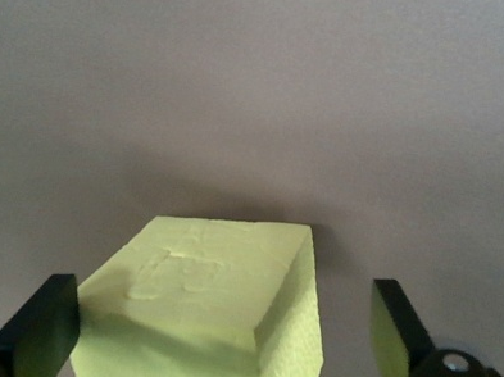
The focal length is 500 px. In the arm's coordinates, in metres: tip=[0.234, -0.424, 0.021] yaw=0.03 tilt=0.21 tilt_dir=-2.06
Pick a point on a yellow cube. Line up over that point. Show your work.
Yellow cube: at (209, 316)
Where the gripper would land: (226, 303)
Error right in the picture ≈ -0.001 m
Error up in the picture ≈ 0.015 m, ignoring height (the point only appears below the landing spot because of the viewpoint)
Picture right, in the arm's axes = (cos(yaw), sin(yaw)) = (cos(0.03), sin(0.03)) = (1.000, 0.030)
Picture up, in the arm's axes = (-sin(yaw), cos(yaw)) = (-0.030, 1.000)
Move = error right * picture right + error up * picture up = -0.001 * (1.000, 0.030) + 0.015 * (-0.030, 1.000) = (-0.001, 0.015) m
Goal = tip + move = (0.234, -0.424) + (-0.001, 0.015) = (0.233, -0.409) m
Distance to move = sqrt((-0.001)^2 + 0.015^2) = 0.015 m
Lined up before moving (within 0.02 m)? 0.015 < 0.02, so yes
